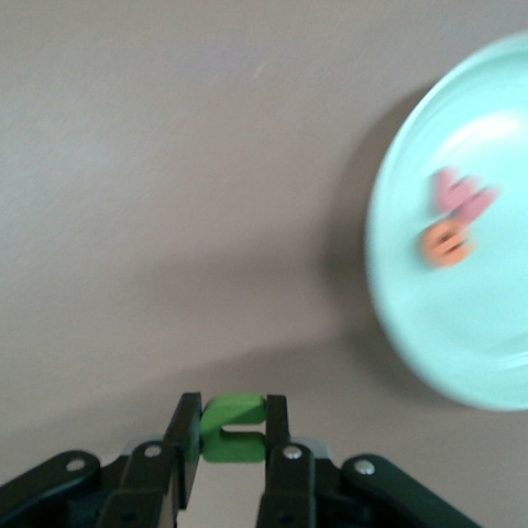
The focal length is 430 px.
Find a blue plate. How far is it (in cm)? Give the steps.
Position in the image: (506, 329)
Edge pixels: (489, 46), (489, 407)
Apparent size = 407 - 46 = 361 px
Physical size ≈ 19.3 cm
Depth = focal length · physical size / apparent size = 430 · 19.3 / 361 = 23.0 cm
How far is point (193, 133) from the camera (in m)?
0.218
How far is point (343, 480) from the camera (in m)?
0.108
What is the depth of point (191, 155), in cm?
21.9
